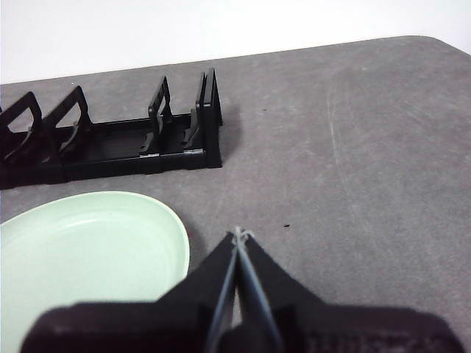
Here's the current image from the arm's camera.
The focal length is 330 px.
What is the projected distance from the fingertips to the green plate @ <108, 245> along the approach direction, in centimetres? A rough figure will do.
About 14 centimetres along the axis.
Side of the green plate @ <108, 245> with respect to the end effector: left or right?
That's left.
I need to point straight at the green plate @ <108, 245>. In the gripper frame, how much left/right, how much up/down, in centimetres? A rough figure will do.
Move 12 centimetres to the left and 9 centimetres down.
